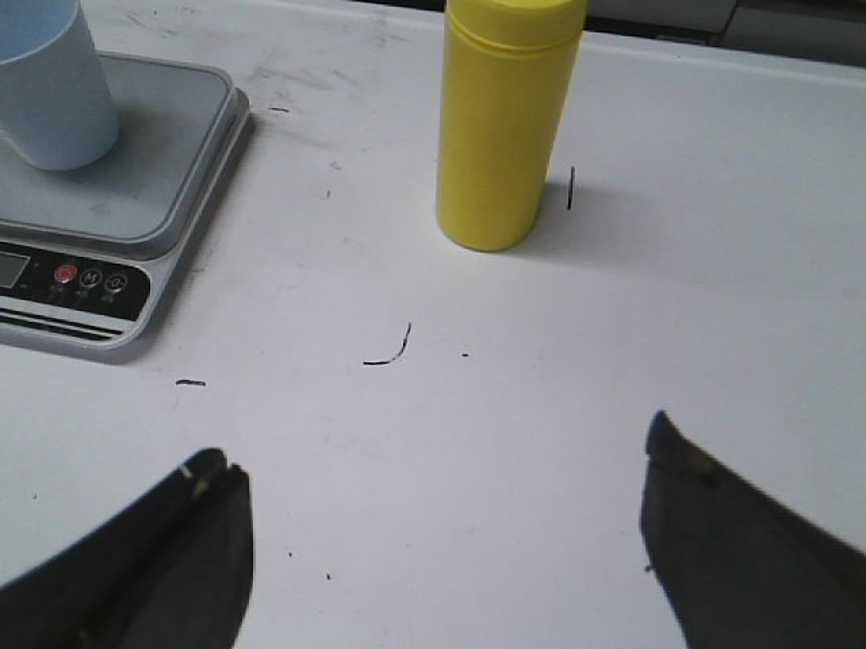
How far does the cup near (x=58, y=115) sit to either side of the jaws, in millimetres?
195 millimetres left
Tell me whether the yellow seasoning bottle near (x=509, y=47) is left or right of the end effector.
Right
Along the tool's up/down axis, how far is the yellow seasoning bottle near (x=509, y=47) from the gripper's pointing line, in millimetres?
75 millimetres up
If the hand keeps moving straight where it points, how far until the fingertips are level with the cup near (x=58, y=115), in millimetres?
Approximately 259 millimetres
Along the gripper's pointing direction, how far is the fingertip plane from the yellow seasoning bottle near (x=509, y=47), in millimetres?
Approximately 210 millimetres
